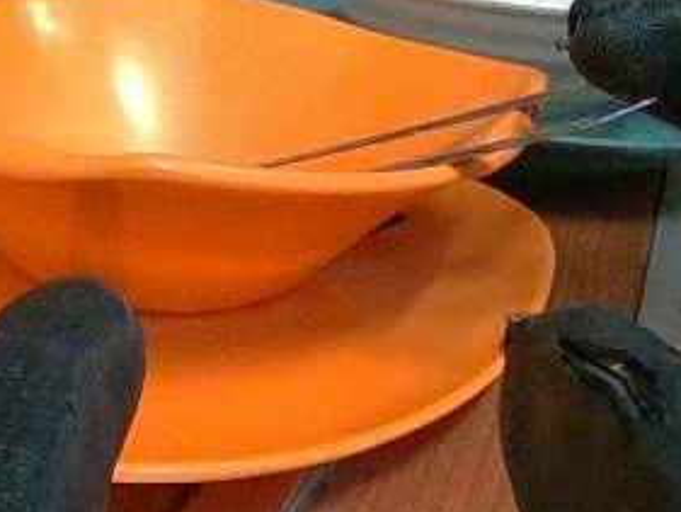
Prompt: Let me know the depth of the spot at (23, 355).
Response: 7.7 centimetres

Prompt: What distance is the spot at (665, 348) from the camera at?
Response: 8.9 centimetres

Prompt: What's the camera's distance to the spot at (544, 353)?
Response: 9.4 centimetres

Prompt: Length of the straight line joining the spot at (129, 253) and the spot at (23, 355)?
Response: 13.4 centimetres

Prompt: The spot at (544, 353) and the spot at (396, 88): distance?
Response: 22.6 centimetres

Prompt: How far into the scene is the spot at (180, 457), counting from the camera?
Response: 17.8 centimetres

